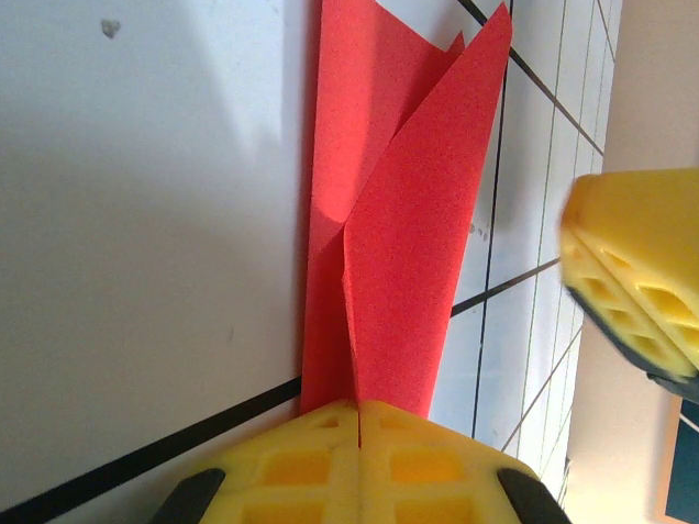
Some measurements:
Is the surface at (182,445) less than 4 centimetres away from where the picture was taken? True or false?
false
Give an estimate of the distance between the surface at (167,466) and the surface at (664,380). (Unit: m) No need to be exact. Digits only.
0.14
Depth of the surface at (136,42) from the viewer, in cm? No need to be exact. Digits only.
5
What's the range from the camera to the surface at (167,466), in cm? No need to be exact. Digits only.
7
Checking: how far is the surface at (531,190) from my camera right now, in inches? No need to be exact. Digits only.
9
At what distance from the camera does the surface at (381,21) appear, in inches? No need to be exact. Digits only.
4
